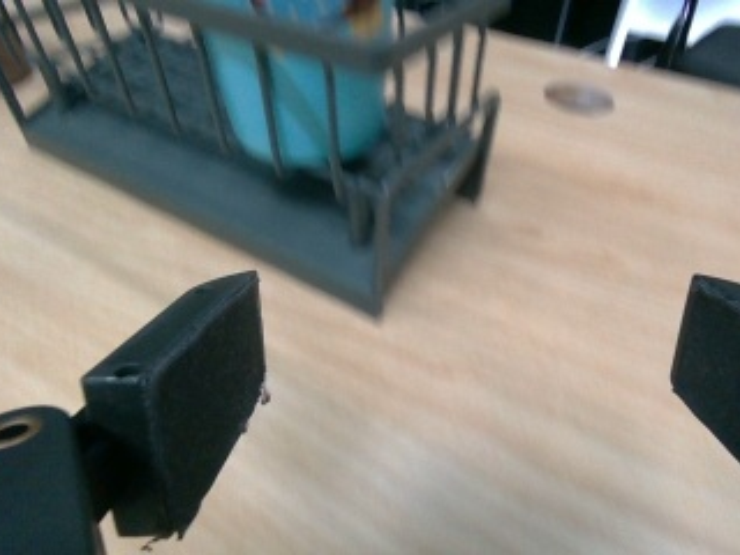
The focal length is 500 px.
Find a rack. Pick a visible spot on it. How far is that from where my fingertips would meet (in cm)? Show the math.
Where the fingertips would meet: at (457, 315), depth ≈ 11.2 cm
Rack: at (128, 116), depth ≈ 25.3 cm
Forward = object depth - fingertip depth = 25.3 - 11.2 = 14.1 cm
Right of the fingertips ≈ -15.5 cm
Down from the fingertips ≈ -9.1 cm
Total distance = sqrt(forward^2 + right^2 + down^2) = sqrt(14.1^2 + (-15.5)^2 + (-9.1)^2) = 22.8 cm
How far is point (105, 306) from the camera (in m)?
0.194
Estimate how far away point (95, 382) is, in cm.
6.1
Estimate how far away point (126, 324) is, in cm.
18.7
